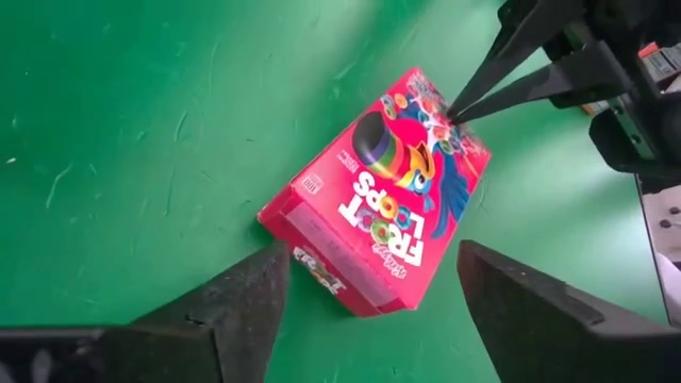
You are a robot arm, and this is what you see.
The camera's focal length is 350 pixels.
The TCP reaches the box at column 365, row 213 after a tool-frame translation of 0 inches left, 0 inches up and 1 inch forward.
